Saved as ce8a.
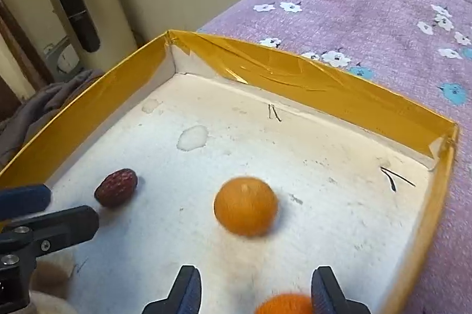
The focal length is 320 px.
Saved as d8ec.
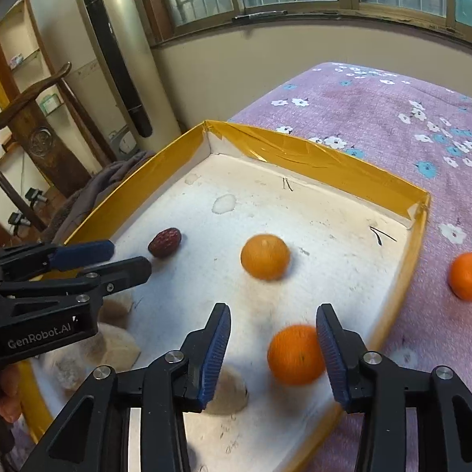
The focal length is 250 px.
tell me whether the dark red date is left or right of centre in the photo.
left
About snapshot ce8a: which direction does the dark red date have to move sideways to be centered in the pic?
right
